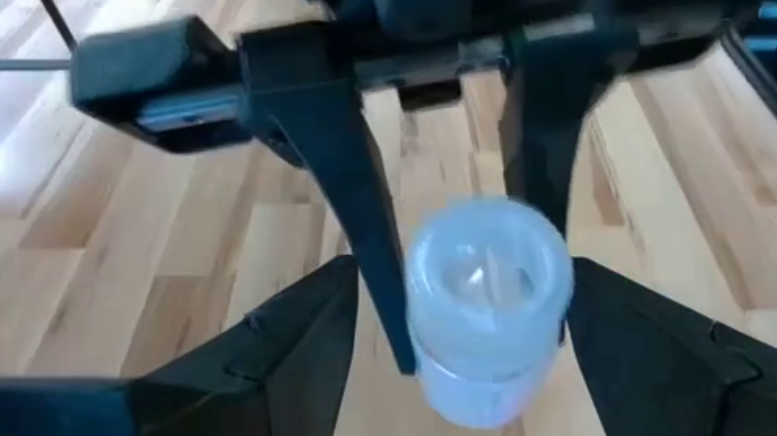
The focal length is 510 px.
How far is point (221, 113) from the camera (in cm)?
14.2
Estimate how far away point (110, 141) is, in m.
0.335
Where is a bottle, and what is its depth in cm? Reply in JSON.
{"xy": [488, 257], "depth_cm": 9.4}
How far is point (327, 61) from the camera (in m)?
0.122
